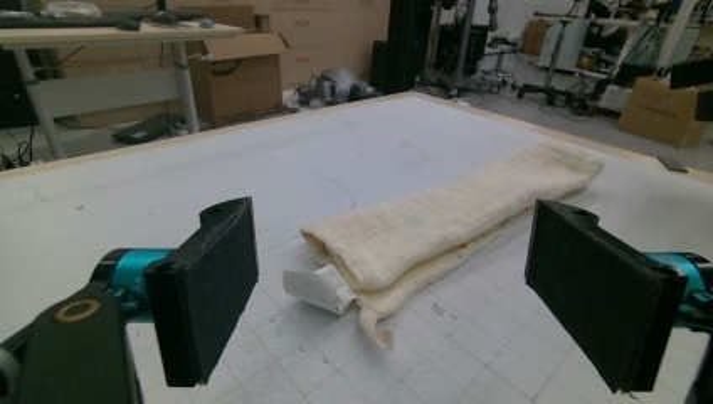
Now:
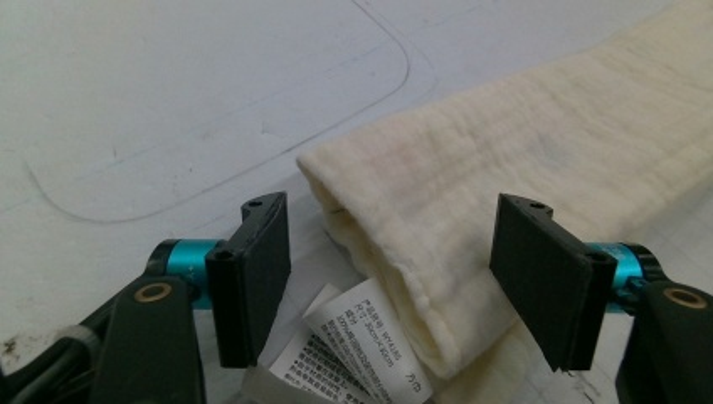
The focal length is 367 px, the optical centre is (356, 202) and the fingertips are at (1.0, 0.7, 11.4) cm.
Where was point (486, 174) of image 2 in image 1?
[386, 232]
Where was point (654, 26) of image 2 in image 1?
[476, 173]
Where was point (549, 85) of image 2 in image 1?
[417, 198]
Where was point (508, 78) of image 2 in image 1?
[398, 198]
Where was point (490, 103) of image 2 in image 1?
[387, 207]
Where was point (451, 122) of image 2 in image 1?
[367, 213]
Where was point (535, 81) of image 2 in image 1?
[411, 198]
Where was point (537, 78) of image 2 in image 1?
[412, 196]
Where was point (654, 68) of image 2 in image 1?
[470, 187]
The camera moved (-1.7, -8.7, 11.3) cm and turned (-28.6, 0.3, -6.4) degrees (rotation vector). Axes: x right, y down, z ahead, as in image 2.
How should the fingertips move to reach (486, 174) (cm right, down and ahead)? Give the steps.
Match in image 1: (386, 232)
Lens distortion: small
Without the rotation = (386, 232) rotated by (28.6, -0.3, 6.4) degrees = (394, 43)
Disparity in y = 43 − 174 = -131 px
Pixels from centre = 43 − 202 = -159 px
Depth = (focal length × move down − pixels from centre × move ahead) ÷ disparity = (367 × (-8.7) − (-159) × 11.3) ÷ (-131) = (-3192.9 − (-1796.7)) ÷ (-131) = -1396.2 ÷ (-131) = 10.7 cm
Right of the camera = (x − centre x) × depth ÷ focal length = (486 − 356) × 10.7 ÷ 367 = 3.8 cm
Down from the camera = (y − centre y) × depth ÷ focal length = (174 − 202) × 10.7 ÷ 367 = -0.8 cm
Offset = (right, down, depth) − fingertips = (3.8, -0.8, 10.7) − (1.0, 0.7, 11.4) = (2.8, -1.5, -0.7) cm
Would closing now pinch that exact spot? maybe
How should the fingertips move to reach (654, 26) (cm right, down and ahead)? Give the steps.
Match in image 1: (476, 173)
Lens distortion: small
Without the rotation = (476, 173) rotated by (28.6, -0.3, 6.4) degrees = (509, -19)
Disparity in x = 509 − 654 = -145 px
Pixels from centre = 509 − 356 = 153 px
Depth = (focal length × move right − pixels from centre × move ahead) ÷ disparity = (367 × (-1.7) − 153 × 11.3) ÷ (-145) = (-623.9 − 1728.9) ÷ (-145) = -2352.8 ÷ (-145) = 16.2 cm
Right of the camera ≈ 13.3 cm
Down from the camera ≈ -7.9 cm
Offset = (right, down, depth) − fingertips = (13.3, -7.9, 16.2) − (1.0, 0.7, 11.4) = (12.3, -8.6, 4.8) cm
Would closing now pinch that exact spot? no
